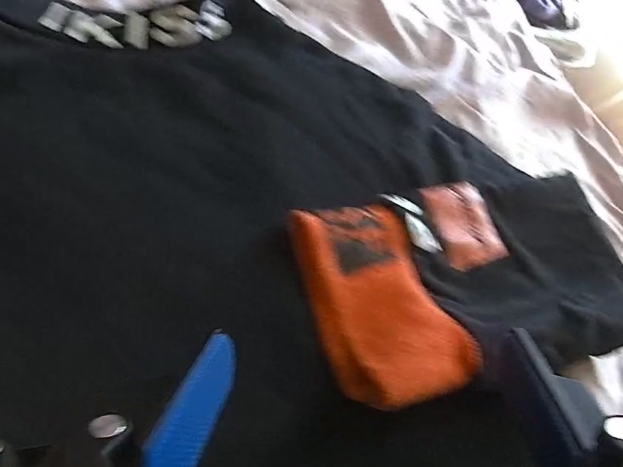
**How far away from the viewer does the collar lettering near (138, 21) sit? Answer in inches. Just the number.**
6.9

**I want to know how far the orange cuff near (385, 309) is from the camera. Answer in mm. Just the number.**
176

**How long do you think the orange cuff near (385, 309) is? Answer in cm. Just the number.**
8.7

